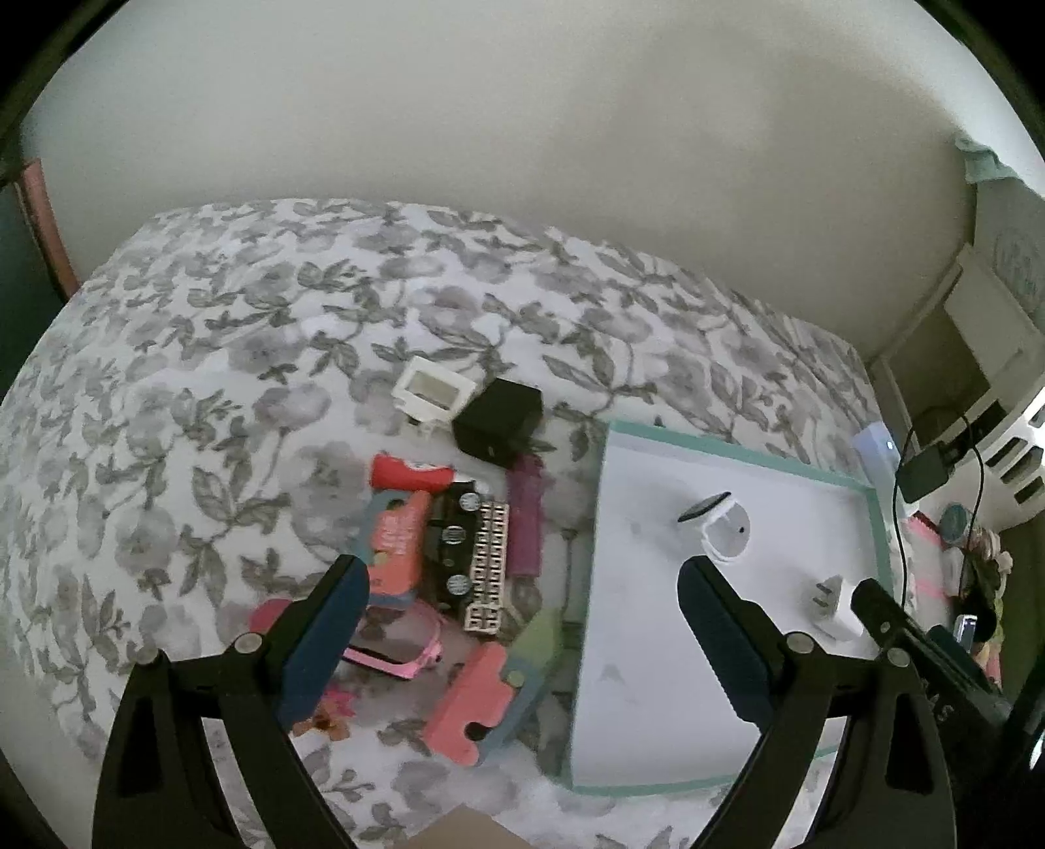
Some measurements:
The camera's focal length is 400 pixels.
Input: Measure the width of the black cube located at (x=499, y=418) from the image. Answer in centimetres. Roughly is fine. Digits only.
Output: 5
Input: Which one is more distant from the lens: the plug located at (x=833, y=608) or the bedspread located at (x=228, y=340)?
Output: bedspread
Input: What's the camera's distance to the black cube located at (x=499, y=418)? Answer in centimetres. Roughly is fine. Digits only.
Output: 25
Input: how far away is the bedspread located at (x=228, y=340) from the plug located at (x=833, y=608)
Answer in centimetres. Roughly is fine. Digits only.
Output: 56
